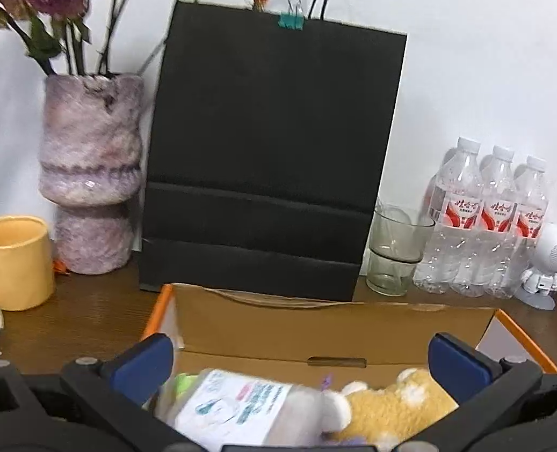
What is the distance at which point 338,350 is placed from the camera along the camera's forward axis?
373 mm

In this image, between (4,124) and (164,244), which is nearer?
(164,244)

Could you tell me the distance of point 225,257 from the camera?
1.493 feet

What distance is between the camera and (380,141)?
416 mm

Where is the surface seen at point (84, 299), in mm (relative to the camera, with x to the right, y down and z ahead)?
(-223, 83, 417)

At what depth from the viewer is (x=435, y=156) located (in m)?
0.546

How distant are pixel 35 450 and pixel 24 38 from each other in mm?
448

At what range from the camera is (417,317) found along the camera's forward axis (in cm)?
36.7

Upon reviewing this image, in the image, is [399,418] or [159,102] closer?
[399,418]

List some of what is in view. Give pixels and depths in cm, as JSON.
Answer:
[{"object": "black paper bag", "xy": [272, 147], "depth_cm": 42.3}, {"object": "open cardboard box", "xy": [331, 324], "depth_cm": 36.3}, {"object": "labelled packet", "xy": [239, 410], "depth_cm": 22.1}, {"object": "yellow mug", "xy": [11, 262], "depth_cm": 34.8}]

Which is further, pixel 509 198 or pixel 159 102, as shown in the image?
pixel 509 198

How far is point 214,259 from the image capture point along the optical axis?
455mm

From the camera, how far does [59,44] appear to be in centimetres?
37.0

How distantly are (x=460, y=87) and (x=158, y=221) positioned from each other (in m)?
0.445

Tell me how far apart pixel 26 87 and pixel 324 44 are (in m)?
0.438

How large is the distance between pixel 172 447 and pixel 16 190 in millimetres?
632

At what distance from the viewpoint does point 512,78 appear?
50.2 centimetres

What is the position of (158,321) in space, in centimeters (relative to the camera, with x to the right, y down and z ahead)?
(-9.0, 7.1, 28.5)
